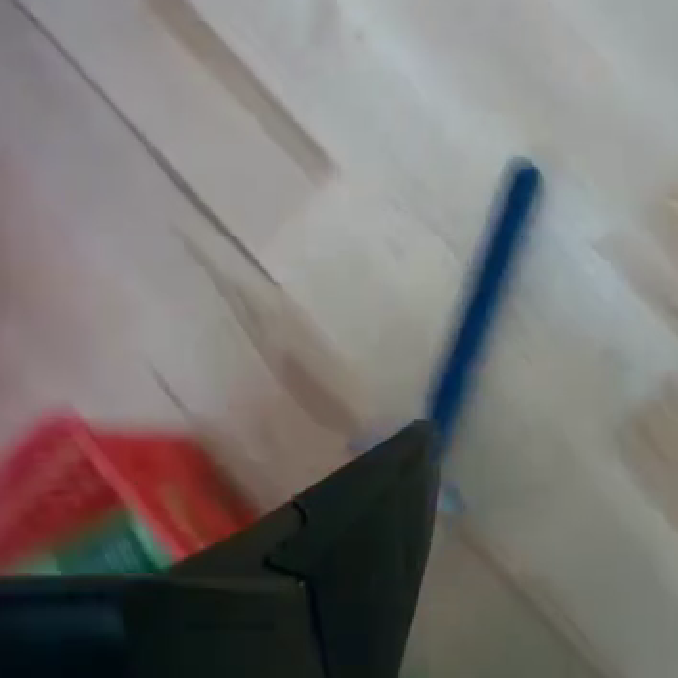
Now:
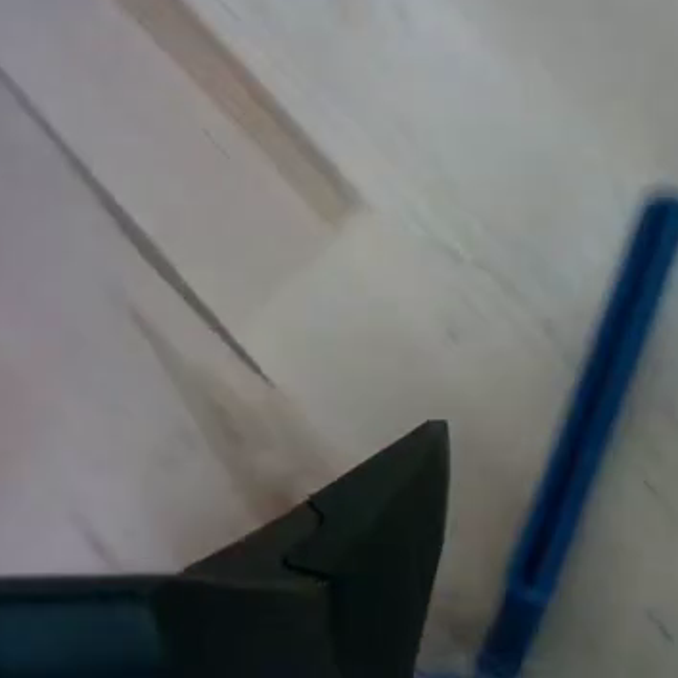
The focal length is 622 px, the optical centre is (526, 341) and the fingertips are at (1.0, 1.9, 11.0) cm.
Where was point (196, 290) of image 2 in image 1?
[228, 227]
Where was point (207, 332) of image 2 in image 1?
[240, 257]
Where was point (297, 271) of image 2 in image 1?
[295, 214]
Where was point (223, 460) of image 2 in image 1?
[252, 340]
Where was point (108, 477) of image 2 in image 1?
[170, 342]
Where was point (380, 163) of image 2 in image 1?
[346, 141]
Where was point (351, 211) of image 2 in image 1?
[328, 174]
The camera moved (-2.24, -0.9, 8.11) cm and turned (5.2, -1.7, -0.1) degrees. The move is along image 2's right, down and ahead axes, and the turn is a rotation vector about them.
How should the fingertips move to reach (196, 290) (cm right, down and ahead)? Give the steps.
Match in image 1: (228, 227)
Lens distortion: small
With the camera's turn undone = (228, 227) rotated by (-5.2, 1.7, 0.1) degrees = (254, 285)
Disparity in x = 254 - 196 = 58 px
Pixels from centre = 254 - 526 = -272 px
Depth = (focal length · move right - pixels from centre · move ahead) / disparity = (622 · (-2.24) - (-272) · 8.11) / 58 = (-1393.28 - (-2205.92)) / 58 = 812.64 / 58 = 14.0 cm
Right of the camera = (x - centre x) · depth / focal length = (196 - 526) · 14.0 / 622 = -7.4 cm
Down from the camera = (y - centre y) · depth / focal length = (290 - 341) · 14.0 / 622 = -1.1 cm
Offset = (right, down, depth) - fingertips = (-7.4, -1.1, 14.0) - (1.0, 1.9, 11.0) = (-8.4, -3.0, 3.0) cm
Is that point where the fingertips would close? no
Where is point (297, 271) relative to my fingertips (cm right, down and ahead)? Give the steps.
Match in image 1: (295, 214)
Lens distortion: small, but there's too little parallax to triangulate reliably
Estimated depth ≈ 14.4 cm
Right of the camera = (x - centre x) · depth / focal length = (297 - 526) · 14.4 / 622 = -5.3 cm
Down from the camera = (y - centre y) · depth / focal length = (271 - 341) · 14.4 / 622 = -1.6 cm
Offset = (right, down, depth) - fingertips = (-5.3, -1.6, 14.4) - (1.0, 1.9, 11.0) = (-6.3, -3.5, 3.4) cm
Is that point where the fingertips would close? no
